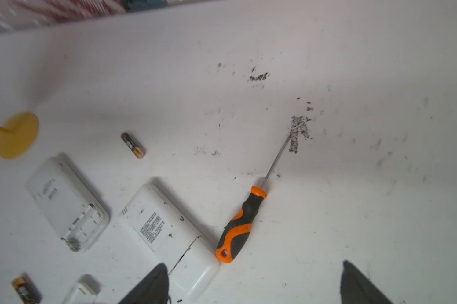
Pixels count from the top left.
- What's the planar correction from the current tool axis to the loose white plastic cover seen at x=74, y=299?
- Left 0.213 m / down 0.164 m
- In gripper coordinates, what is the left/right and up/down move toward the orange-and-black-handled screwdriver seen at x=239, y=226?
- Left 0.014 m / down 0.070 m
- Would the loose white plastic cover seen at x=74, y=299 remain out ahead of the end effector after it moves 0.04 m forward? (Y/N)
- Y
